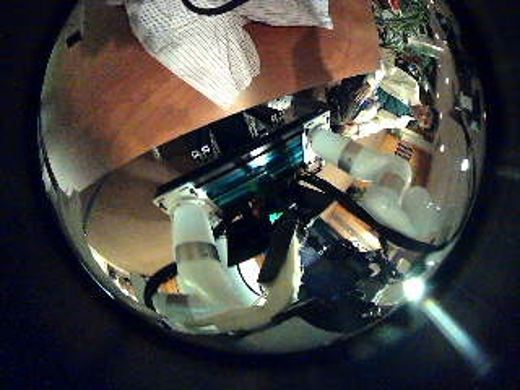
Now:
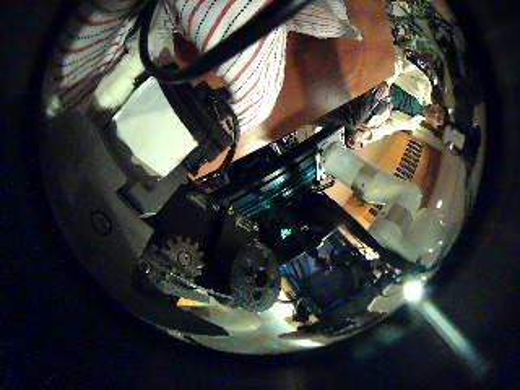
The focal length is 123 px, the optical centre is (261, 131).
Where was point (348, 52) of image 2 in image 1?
[326, 40]
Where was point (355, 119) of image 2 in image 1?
[342, 114]
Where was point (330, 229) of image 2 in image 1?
[321, 210]
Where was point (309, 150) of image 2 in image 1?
[295, 128]
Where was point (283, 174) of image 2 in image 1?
[270, 151]
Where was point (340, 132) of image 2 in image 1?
[325, 115]
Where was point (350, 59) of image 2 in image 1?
[328, 46]
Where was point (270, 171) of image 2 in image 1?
[258, 146]
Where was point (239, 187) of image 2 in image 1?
[227, 160]
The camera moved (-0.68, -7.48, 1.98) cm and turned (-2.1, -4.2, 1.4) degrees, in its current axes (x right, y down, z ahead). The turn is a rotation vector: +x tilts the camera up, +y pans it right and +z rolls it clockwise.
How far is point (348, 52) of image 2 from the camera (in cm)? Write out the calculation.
Match in image 1: (326, 40)
Lens distortion: too large to triangulate
Estimated depth ~ 19.6 cm
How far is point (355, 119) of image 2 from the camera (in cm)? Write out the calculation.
Match in image 1: (342, 114)
Lens distortion: too large to triangulate
Estimated depth ~ 64.1 cm
